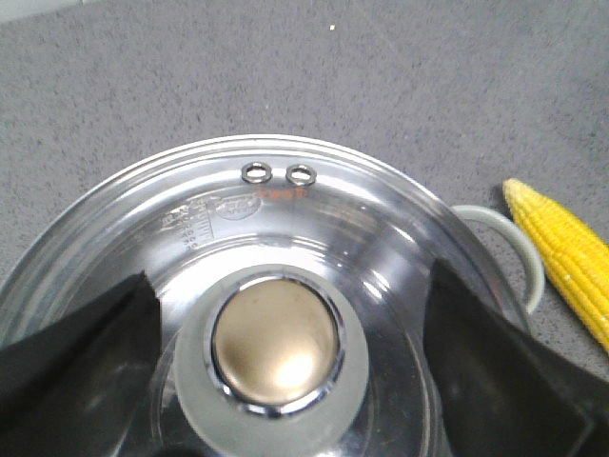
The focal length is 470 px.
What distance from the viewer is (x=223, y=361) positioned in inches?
5.60

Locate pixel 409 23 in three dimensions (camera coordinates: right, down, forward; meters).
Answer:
(0.118, -0.208, 0.530)

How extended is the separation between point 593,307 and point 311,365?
0.294 metres

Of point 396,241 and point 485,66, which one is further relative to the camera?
point 485,66

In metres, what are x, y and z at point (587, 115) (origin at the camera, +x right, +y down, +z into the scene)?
(0.288, -0.094, 0.481)

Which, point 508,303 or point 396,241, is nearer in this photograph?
point 508,303

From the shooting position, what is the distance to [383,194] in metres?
0.251

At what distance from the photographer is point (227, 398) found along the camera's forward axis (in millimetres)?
140

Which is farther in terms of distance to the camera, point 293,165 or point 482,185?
point 482,185

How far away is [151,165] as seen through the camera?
235mm

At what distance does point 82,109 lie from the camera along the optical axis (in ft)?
1.405

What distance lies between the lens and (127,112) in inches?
16.97

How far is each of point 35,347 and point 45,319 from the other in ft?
0.522

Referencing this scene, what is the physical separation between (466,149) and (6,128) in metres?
0.415

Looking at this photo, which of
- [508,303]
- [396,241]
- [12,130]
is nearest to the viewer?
[508,303]

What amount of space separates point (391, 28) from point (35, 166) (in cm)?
38.5

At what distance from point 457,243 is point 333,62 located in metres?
0.306

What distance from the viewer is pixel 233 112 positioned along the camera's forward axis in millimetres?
442

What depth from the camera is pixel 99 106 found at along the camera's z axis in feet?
1.417

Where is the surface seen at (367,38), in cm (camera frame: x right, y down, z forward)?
(6.8, -18.4, 51.1)

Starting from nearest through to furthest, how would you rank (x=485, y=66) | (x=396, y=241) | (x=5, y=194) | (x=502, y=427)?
(x=502, y=427), (x=396, y=241), (x=5, y=194), (x=485, y=66)

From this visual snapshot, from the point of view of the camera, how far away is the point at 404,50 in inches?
19.95

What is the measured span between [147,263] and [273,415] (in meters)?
0.140
